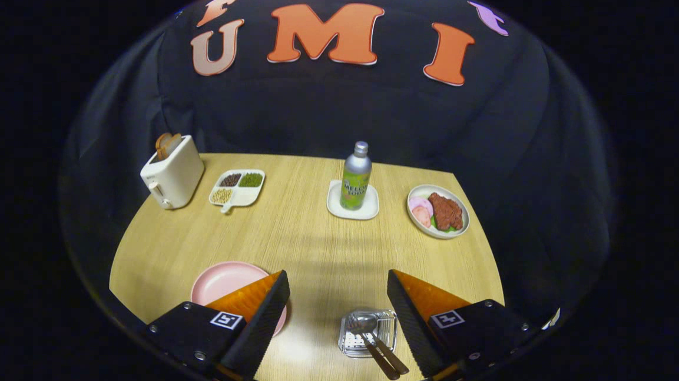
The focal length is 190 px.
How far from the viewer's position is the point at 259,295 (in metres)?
0.091

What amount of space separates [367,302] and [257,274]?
0.218m

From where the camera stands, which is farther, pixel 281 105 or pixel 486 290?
pixel 281 105

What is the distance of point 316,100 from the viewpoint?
572 millimetres

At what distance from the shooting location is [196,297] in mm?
236

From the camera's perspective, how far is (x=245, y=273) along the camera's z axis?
311 millimetres

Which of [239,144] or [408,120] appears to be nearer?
[408,120]

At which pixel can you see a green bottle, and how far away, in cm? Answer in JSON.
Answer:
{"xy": [355, 177], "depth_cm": 40.0}

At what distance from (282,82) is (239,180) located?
0.392 metres

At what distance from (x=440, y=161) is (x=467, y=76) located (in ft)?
1.380

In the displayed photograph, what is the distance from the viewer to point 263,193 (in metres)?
0.510

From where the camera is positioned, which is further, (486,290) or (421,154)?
(421,154)

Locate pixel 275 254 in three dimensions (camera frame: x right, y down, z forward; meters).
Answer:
(-0.133, 0.152, 0.368)

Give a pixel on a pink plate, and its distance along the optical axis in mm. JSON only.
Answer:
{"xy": [222, 280], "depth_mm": 291}

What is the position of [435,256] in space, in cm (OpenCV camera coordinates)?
(22.4, 17.3, 38.5)

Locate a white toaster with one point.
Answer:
(173, 173)

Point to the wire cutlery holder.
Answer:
(368,334)

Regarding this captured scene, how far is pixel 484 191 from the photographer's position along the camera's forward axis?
0.743 metres

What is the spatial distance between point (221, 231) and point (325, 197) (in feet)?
0.957

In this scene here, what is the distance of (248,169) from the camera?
59.0 centimetres

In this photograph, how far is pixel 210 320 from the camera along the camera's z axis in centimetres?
5.1
